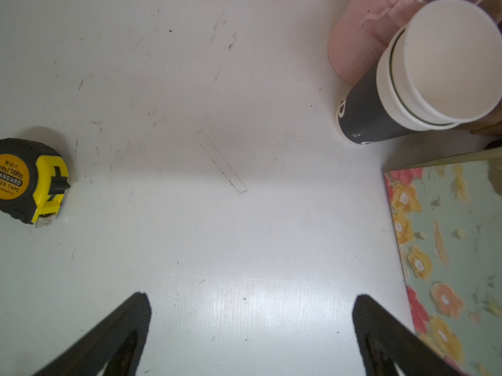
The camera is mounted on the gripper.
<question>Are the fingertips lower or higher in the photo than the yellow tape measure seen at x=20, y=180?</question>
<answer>lower</answer>
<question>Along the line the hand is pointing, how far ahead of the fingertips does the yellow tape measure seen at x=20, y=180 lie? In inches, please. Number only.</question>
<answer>4.9</answer>
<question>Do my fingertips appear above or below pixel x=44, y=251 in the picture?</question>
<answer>below</answer>
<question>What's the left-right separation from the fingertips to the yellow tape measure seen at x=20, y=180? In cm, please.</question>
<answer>left: 22.2</answer>
